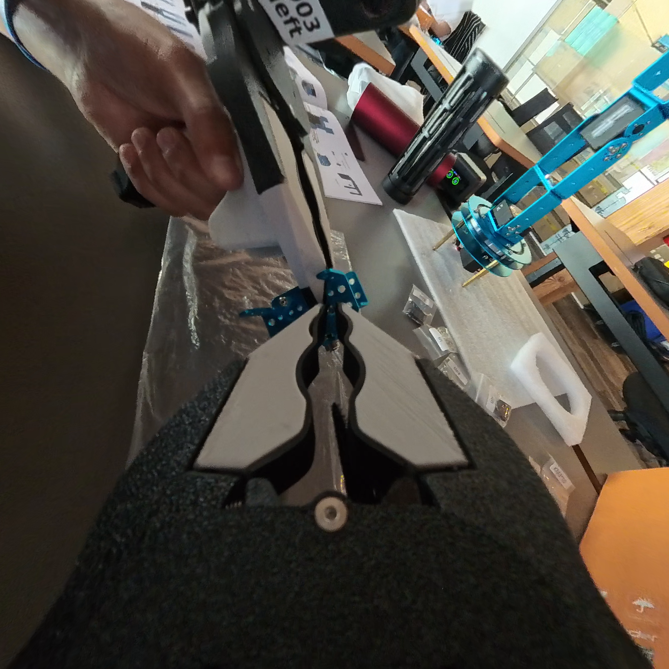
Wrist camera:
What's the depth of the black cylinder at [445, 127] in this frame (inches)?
It's about 14.5 inches away.
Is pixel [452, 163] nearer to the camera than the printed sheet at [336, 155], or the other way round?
It's the printed sheet at [336, 155].
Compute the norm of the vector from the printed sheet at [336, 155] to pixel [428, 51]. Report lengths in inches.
Estimated: 74.7 inches.
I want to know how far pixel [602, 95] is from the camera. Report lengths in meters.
The camera is 3.237 meters from pixel [602, 95].
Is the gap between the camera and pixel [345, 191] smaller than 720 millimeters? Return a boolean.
True
